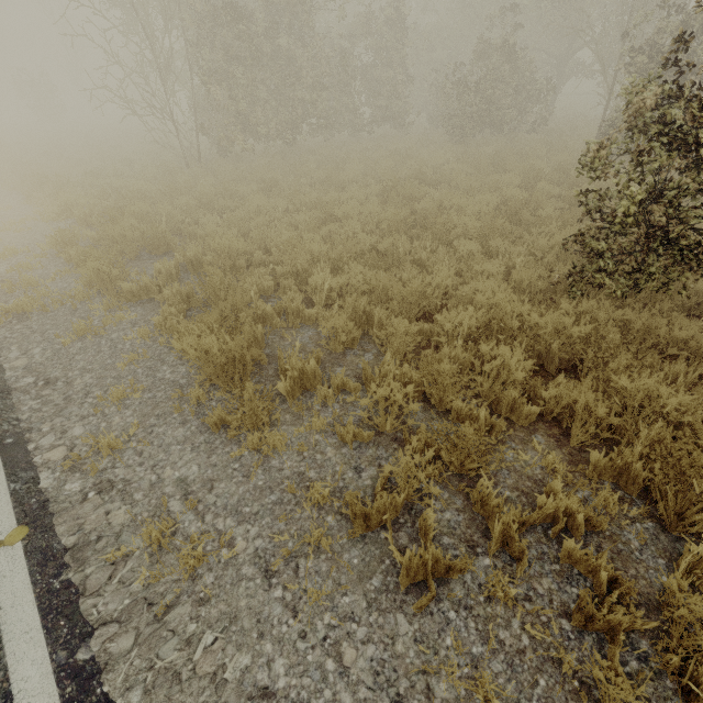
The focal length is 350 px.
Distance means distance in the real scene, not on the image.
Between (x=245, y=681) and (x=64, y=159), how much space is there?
21578 mm

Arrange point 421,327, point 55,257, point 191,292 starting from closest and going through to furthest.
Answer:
point 421,327, point 191,292, point 55,257

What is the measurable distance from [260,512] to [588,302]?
4.41 m

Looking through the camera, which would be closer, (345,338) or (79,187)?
(345,338)

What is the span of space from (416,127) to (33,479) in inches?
954

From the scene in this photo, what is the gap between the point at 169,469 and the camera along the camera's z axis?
307 cm

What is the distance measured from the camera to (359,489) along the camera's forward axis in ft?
9.36

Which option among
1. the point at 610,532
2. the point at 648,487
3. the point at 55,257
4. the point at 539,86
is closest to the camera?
the point at 610,532

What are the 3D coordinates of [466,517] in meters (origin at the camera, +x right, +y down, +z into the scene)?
(0.86, 1.25, 2.64)

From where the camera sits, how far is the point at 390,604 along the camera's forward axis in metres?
2.22

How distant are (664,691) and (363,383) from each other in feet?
9.52

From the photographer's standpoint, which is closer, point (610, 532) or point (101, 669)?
point (101, 669)

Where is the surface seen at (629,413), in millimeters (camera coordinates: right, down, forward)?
(2641, 589, 3334)

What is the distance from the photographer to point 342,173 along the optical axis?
37.7 feet

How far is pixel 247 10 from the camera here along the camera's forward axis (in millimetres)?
13336

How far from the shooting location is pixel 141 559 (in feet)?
8.14

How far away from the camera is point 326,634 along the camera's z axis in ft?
6.92

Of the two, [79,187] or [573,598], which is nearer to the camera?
[573,598]

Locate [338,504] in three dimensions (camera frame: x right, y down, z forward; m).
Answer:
(-0.10, 1.20, 2.76)

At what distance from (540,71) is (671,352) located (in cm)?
2798

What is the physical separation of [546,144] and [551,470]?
607 inches

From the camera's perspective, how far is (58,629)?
82.0 inches

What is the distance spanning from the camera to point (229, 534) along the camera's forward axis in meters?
2.56
